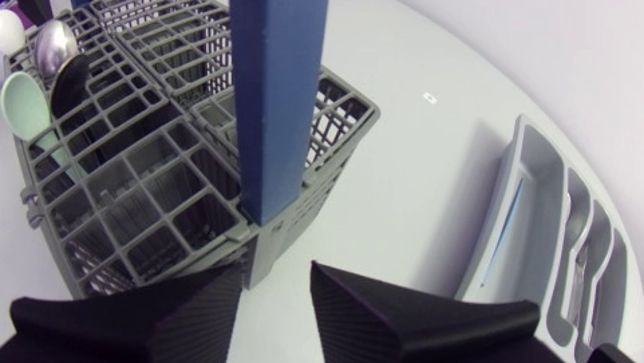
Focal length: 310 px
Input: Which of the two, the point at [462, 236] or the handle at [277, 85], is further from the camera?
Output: The point at [462, 236].
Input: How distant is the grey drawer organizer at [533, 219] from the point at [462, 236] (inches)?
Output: About 4.8 inches.
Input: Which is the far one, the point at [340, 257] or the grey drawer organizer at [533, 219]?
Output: The grey drawer organizer at [533, 219].
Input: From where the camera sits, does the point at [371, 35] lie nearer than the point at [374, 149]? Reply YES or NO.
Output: NO.
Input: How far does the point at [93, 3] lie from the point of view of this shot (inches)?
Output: About 5.8 inches.
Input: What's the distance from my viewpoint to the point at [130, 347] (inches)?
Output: About 1.2 inches.
